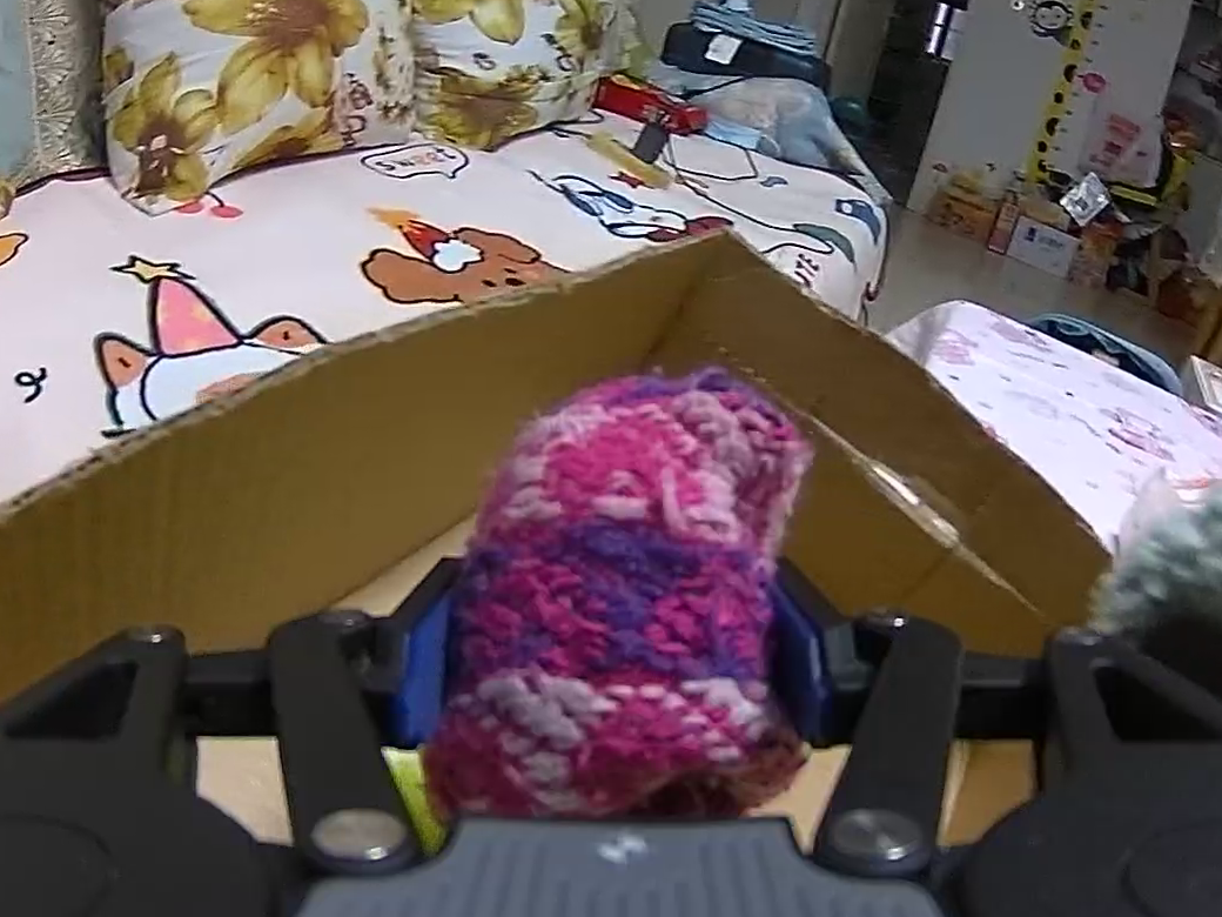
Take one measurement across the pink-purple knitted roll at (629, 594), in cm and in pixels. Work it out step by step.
Real span ≈ 4.6 cm
Edge pixels: (452, 594), (785, 594)
Span in pixels = 785 − 452 = 333 px
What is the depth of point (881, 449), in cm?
28.6
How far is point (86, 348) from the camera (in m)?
0.52
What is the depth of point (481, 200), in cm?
100.5
